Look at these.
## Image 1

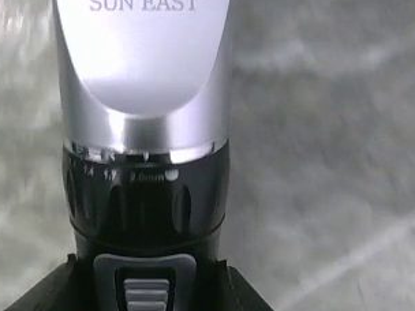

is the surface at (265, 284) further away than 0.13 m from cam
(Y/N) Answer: Y
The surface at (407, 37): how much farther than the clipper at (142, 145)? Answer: About 0.041 m
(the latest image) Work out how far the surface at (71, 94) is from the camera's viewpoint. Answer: About 0.112 m
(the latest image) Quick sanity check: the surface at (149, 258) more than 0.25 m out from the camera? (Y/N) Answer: N
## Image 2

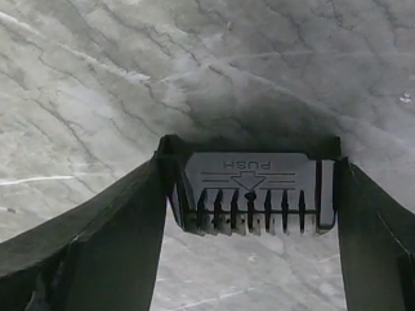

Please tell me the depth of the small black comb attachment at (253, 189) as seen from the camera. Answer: About 0.141 m
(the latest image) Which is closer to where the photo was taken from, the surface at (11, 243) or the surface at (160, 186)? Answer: The surface at (11, 243)
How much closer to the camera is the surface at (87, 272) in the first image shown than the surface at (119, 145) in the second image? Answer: 0.024 m
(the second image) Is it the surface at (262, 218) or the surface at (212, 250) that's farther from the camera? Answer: The surface at (212, 250)
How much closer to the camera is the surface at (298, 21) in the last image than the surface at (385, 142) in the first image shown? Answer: 0.058 m
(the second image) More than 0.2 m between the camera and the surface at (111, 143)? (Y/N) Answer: N
